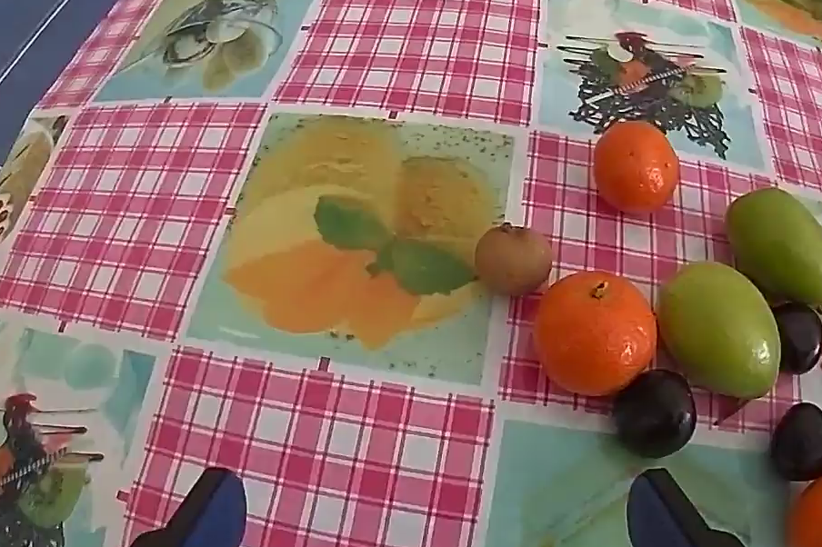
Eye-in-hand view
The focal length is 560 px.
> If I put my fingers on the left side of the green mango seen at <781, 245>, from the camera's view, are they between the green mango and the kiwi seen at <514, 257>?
yes
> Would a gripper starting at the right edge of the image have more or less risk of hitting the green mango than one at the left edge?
more
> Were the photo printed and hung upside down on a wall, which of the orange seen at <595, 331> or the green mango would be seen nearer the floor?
the green mango
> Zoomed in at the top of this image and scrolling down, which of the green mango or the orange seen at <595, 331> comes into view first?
the green mango
